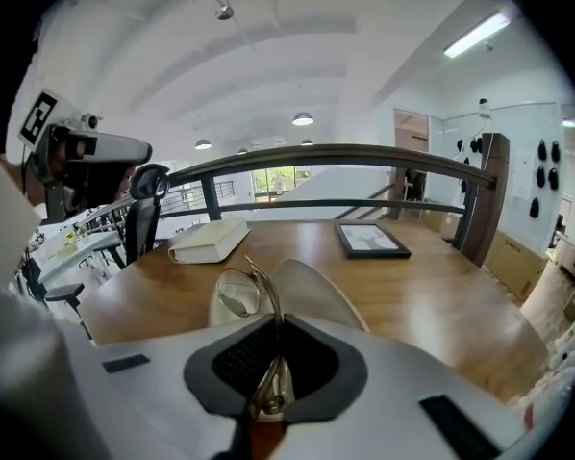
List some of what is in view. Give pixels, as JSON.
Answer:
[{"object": "glasses", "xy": [236, 293]}, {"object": "table", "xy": [437, 277]}, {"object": "open case", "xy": [316, 287]}]

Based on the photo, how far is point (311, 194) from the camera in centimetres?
202.4

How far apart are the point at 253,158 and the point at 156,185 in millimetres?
457

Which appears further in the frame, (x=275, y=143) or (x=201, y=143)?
(x=275, y=143)

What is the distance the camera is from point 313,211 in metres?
2.01

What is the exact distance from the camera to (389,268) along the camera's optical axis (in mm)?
239

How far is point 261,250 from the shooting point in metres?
0.35

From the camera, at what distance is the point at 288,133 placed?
520.5 cm

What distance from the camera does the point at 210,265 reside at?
0.30m

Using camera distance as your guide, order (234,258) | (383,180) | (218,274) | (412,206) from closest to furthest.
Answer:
(218,274)
(234,258)
(412,206)
(383,180)

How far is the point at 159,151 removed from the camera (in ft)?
11.23

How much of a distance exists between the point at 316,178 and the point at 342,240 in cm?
178.4

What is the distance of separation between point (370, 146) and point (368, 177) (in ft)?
5.39

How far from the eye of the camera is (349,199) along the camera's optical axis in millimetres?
577

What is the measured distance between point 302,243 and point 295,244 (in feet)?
0.06

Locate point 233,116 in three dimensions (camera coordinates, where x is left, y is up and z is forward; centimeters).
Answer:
(173.9, 372.6, 394.6)

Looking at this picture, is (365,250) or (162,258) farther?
(162,258)

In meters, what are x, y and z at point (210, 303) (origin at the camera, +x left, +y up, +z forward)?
(0.120, -0.113, 0.191)
